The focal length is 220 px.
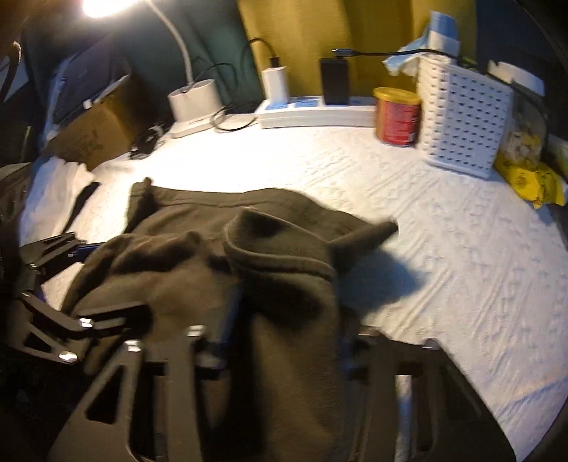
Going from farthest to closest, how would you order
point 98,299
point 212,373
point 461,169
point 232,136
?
1. point 232,136
2. point 461,169
3. point 98,299
4. point 212,373

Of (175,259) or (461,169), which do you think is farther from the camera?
(461,169)

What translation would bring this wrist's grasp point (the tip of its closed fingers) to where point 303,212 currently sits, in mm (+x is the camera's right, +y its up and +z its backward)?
(15, 51, -24)

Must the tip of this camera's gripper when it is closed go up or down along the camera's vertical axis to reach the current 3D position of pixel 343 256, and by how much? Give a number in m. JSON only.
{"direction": "up", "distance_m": 0.024}

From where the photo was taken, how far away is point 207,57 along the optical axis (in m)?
0.27

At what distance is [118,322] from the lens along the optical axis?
0.10 m

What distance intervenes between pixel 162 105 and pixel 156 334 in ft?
1.54

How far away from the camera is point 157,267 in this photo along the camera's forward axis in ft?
0.47

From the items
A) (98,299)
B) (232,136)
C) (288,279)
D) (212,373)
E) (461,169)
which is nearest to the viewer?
(212,373)

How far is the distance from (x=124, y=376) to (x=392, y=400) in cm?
8.5

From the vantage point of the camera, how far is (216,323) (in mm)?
80

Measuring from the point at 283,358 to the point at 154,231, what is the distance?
0.15 m

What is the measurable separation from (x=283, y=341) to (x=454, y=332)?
106 millimetres

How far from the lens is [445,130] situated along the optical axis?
6.06 inches

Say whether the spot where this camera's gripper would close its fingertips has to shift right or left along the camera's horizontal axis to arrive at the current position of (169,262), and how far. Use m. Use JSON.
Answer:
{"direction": "left", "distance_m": 0.081}

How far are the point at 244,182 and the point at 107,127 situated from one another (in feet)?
1.14

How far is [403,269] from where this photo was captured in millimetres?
127

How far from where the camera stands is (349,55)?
0.662 ft

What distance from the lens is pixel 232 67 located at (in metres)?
0.29

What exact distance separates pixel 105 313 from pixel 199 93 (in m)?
0.37

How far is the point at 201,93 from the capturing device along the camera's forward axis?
0.31 meters

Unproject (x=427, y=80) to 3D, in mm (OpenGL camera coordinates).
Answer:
(152, 157, -144)

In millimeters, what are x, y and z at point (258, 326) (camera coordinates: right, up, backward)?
(-11, -48, -104)

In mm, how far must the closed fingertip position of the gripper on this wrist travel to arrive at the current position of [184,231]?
96

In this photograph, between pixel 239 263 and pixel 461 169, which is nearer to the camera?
pixel 239 263

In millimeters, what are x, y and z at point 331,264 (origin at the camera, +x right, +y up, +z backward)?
(26, -16, -107)

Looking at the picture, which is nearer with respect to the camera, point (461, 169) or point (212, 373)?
point (212, 373)
